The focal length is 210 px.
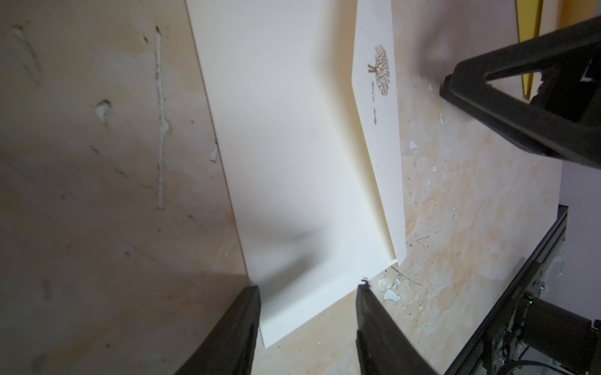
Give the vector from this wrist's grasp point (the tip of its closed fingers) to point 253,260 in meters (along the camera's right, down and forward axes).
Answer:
(-0.023, -0.016, 0.001)

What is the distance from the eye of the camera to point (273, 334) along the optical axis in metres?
0.107

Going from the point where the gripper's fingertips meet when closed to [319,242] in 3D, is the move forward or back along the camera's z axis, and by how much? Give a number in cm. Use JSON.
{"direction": "forward", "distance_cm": 2.0}

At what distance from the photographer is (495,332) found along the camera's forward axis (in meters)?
0.265

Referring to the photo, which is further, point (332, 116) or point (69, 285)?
point (332, 116)

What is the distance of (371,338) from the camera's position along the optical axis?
2.91 inches

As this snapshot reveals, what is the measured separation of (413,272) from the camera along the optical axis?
17.0 centimetres

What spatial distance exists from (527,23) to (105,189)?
398 mm

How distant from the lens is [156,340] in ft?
0.262

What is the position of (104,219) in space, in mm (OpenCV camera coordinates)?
(-64, 12, 68)

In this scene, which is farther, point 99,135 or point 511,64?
point 511,64

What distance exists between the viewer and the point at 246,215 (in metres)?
0.092

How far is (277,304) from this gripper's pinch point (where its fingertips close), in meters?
0.019

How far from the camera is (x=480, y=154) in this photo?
0.693ft

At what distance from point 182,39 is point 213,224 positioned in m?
0.065

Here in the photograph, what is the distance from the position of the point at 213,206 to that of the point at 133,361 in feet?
0.193

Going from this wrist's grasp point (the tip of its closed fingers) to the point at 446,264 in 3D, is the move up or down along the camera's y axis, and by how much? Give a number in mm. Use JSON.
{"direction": "down", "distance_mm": 25}

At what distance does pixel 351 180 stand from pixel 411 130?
0.208ft

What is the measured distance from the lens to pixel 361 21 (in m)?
0.113

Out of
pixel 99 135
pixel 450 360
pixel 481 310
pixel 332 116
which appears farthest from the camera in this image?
pixel 481 310

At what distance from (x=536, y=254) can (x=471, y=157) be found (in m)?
0.328

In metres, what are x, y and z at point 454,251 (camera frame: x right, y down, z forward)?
(0.149, 0.066, 0.205)

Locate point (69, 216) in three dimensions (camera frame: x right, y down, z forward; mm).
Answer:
(-71, 11, 64)

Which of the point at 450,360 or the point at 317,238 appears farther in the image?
the point at 450,360

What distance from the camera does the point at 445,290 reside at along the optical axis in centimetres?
20.4

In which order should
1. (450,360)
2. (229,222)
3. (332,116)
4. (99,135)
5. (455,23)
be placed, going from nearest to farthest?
1. (99,135)
2. (229,222)
3. (332,116)
4. (455,23)
5. (450,360)

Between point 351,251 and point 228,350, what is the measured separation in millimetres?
85
